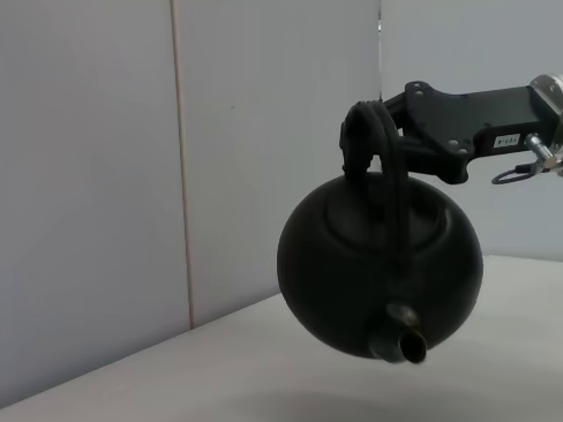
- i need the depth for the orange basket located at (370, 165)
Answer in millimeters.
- I can't answer that: there isn't an orange basket in the photo.
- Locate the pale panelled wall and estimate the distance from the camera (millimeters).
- (89, 163), 570mm
